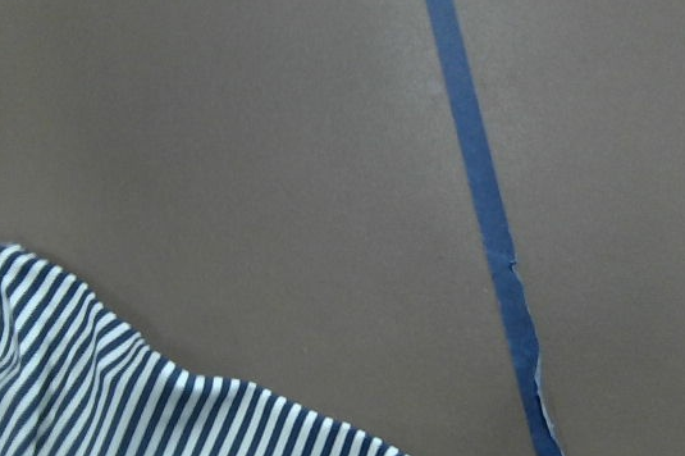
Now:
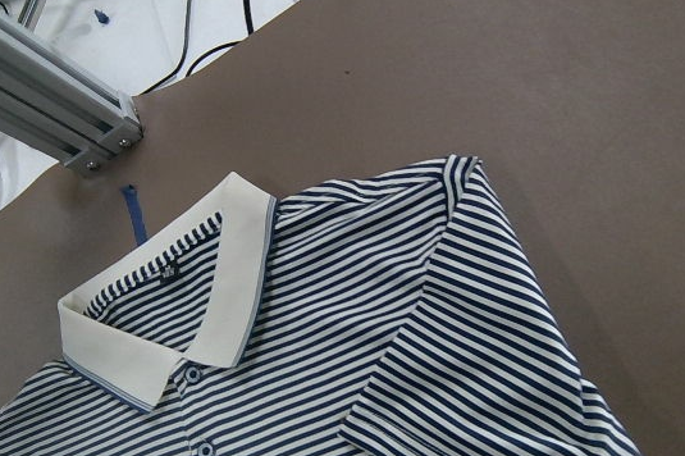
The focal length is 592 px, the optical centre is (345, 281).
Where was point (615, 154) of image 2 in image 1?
[227, 312]
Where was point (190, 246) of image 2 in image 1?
out of view
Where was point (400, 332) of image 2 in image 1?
out of view
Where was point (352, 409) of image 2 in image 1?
out of view
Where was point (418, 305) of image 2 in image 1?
out of view
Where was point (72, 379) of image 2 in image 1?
out of view
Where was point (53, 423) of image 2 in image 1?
out of view
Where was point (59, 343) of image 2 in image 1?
out of view
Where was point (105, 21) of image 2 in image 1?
out of view
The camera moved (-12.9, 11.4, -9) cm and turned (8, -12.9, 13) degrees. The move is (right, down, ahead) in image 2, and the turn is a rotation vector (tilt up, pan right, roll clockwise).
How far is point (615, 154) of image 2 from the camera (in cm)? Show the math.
Match in image 1: (227, 312)
Lens distortion: small
With the camera's turn undone = (227, 312) rotated by (-8, 12.9, -13) degrees = (379, 405)
Shift in y = 405 - 154 = 251 px
Pixels from centre = 405 - 281 = 124 px
Depth = (focal length · move down - pixels from centre · move ahead) / shift = (592 · 11.4 - 124 · (-9)) / 251 = (6748.8 - (-1116)) / 251 = 7864.8 / 251 = 31.3 cm
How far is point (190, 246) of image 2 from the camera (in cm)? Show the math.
Match in image 1: out of view, so can't triangulate
Estimated depth ≈ 40.0 cm
